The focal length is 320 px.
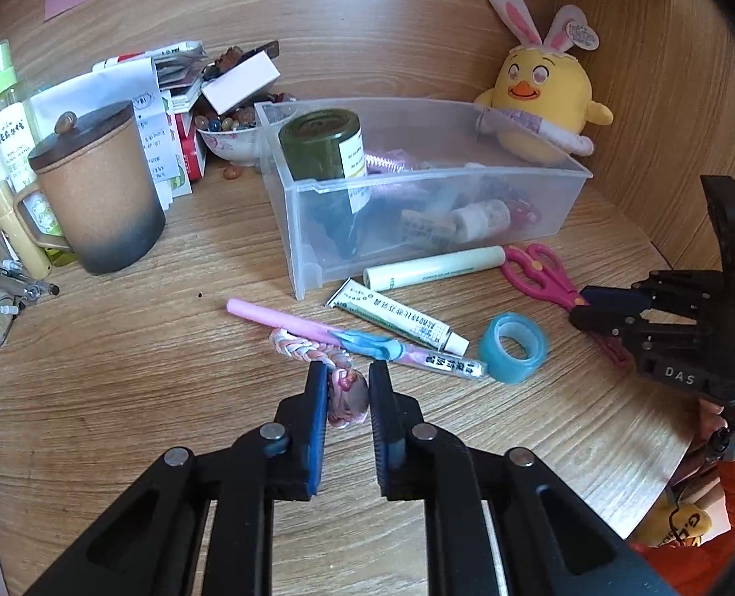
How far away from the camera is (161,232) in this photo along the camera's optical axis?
214 mm

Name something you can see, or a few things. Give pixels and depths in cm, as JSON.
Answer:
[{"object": "cream tube", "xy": [432, 267], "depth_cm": 19.8}, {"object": "brown lidded mug", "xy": [97, 185], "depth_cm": 13.6}, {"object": "bead bowl", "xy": [229, 139], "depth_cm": 24.1}, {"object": "pink braided charm", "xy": [345, 393], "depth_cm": 11.9}, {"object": "pink pen", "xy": [298, 324], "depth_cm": 16.6}, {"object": "bin", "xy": [298, 216], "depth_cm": 14.0}]

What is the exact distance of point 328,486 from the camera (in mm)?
122

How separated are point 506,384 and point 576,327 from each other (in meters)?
0.081

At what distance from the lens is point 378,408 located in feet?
0.292

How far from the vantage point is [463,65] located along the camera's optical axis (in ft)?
1.145

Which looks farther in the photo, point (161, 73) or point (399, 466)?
point (161, 73)

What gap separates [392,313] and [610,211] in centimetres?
37.4

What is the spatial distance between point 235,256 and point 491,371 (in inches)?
7.20

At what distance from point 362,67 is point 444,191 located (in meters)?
0.276

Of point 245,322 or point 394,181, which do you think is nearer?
point 394,181

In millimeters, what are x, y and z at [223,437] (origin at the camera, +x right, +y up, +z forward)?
(-68, -68, 130)

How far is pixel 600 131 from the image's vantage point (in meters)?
0.319

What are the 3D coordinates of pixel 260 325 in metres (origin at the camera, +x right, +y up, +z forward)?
(-0.061, -0.016, 0.175)

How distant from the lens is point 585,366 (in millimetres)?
172

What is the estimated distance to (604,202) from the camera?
34.2 cm

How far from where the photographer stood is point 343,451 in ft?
0.439

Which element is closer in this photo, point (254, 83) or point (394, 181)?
point (394, 181)
